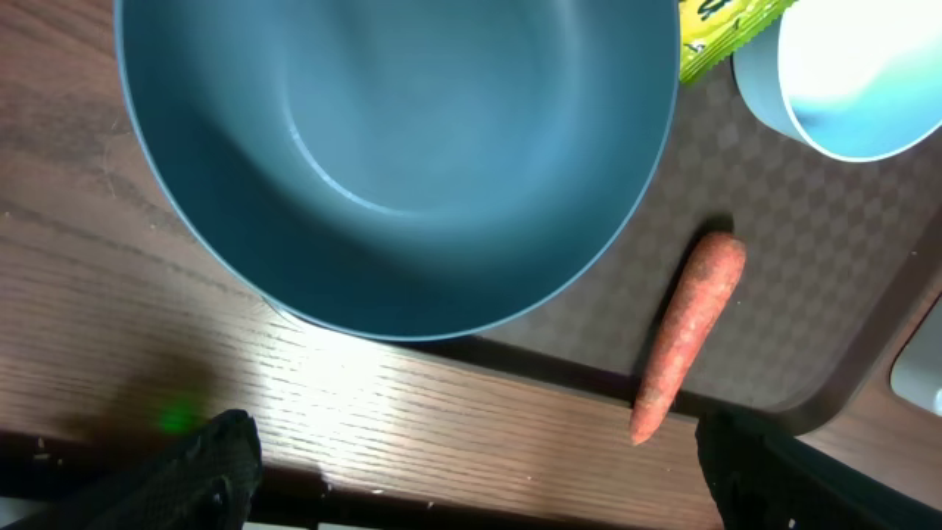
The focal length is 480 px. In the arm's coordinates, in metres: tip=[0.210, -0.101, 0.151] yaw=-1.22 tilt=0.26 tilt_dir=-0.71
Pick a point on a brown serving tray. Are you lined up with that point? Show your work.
Brown serving tray: pixel (835, 221)
Where the gripper would land: (404, 238)
Gap right in the picture ≈ 0.268 m
Gap up in the picture ≈ -0.006 m (as if seen from straight overhead; perspective puts the point's pixel above the landing spot)
Picture right, in the arm's axes = (cos(yaw), sin(yaw)) = (cos(-1.22), sin(-1.22)) = (0.344, -0.939)
Picture up, in the arm's axes = (-sin(yaw), cos(yaw)) = (0.939, 0.344)
Move = gap right × picture right + gap up × picture up = 0.268 × (0.344, -0.939) + (-0.006) × (0.939, 0.344) = (0.087, -0.254) m
New position = tip + move = (0.210, -0.101) + (0.087, -0.254) = (0.297, -0.355) m
Distance to move = √(0.087² + (-0.254)²) = 0.268 m
Lined up (within 0.02 m)? 0.268 ≥ 0.02, so no
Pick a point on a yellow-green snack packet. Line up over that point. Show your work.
Yellow-green snack packet: pixel (721, 22)
Where the gripper would land: (404, 238)
Gap right in the picture ≈ 0.135 m
Gap up in the picture ≈ 0.096 m
Picture right, in the arm's axes = (cos(yaw), sin(yaw)) = (cos(-1.22), sin(-1.22)) = (0.344, -0.939)
Picture up, in the arm's axes = (-sin(yaw), cos(yaw)) = (0.939, 0.344)
Move = gap right × picture right + gap up × picture up = 0.135 × (0.344, -0.939) + 0.096 × (0.939, 0.344) = (0.137, -0.094) m
New position = tip + move = (0.210, -0.101) + (0.137, -0.094) = (0.347, -0.195) m
Distance to move = √(0.137² + (-0.094)²) = 0.166 m
Lined up to begin with (within 0.02 m)? 0.166 ≥ 0.02, so no
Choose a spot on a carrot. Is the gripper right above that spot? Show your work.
Carrot: pixel (714, 265)
Where the gripper would land: (404, 238)
Gap right in the picture ≈ 0.166 m
Gap up in the picture ≈ -0.020 m
Picture right, in the arm's axes = (cos(yaw), sin(yaw)) = (cos(-1.22), sin(-1.22)) = (0.344, -0.939)
Picture up, in the arm's axes = (-sin(yaw), cos(yaw)) = (0.939, 0.344)
Move = gap right × picture right + gap up × picture up = 0.166 × (0.344, -0.939) + (-0.020) × (0.939, 0.344) = (0.038, -0.163) m
New position = tip + move = (0.210, -0.101) + (0.038, -0.163) = (0.248, -0.264) m
Distance to move = √(0.038² + (-0.163)²) = 0.167 m
Lined up (within 0.02 m)? 0.167 ≥ 0.02, so no
